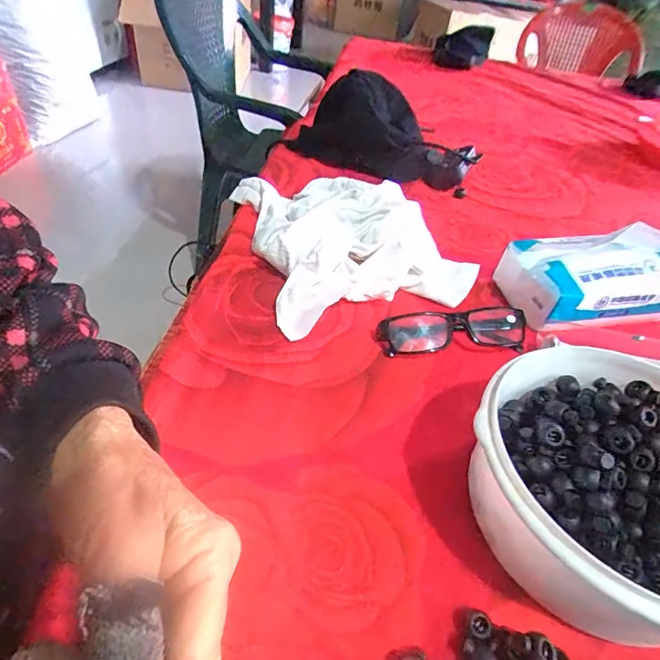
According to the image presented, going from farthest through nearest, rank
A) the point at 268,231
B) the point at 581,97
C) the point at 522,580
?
1. the point at 581,97
2. the point at 268,231
3. the point at 522,580

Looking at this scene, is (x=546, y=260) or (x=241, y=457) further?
(x=546, y=260)

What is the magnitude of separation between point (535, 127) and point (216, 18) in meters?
0.776

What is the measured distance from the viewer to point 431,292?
0.446 m

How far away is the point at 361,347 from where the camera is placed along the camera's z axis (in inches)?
15.19

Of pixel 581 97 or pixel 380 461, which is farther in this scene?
pixel 581 97

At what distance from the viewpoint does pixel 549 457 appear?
0.267m

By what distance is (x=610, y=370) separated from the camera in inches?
11.86

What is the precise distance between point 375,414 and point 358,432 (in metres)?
0.022

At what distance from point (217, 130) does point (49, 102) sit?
3.523 feet

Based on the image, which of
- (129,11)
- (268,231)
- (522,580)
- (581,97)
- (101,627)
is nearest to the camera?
(101,627)

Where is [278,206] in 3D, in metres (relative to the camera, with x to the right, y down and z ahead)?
(-0.060, -0.145, 0.511)

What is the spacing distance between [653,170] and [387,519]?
0.891 m

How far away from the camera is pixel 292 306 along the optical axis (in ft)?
1.289

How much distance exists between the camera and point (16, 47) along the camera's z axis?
1.491 meters

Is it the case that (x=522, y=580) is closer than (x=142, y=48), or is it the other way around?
(x=522, y=580)

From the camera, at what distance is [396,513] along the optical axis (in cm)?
27.7

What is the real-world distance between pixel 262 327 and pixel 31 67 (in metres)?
1.777

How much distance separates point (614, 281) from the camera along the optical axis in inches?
15.93

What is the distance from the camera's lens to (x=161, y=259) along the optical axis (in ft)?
6.847

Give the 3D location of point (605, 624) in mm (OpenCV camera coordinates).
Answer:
(137, 147, 219)

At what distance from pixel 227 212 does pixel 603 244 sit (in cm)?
87.3

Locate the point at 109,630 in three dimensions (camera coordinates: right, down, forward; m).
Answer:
(-0.074, 0.100, 0.146)
